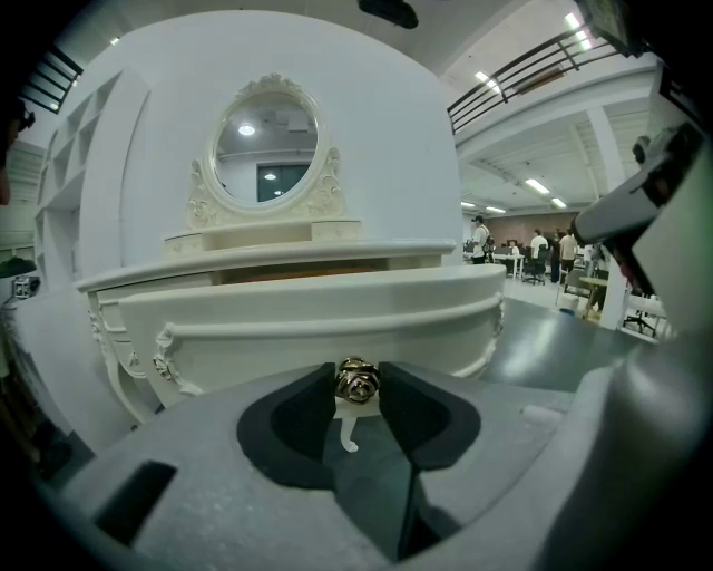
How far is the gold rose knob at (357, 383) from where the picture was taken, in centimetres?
10.1
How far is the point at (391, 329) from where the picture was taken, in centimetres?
12.4
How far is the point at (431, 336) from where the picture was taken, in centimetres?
12.8
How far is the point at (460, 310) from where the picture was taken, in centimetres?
12.9
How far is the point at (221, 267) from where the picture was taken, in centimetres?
24.0
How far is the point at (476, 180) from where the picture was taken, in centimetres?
337.5
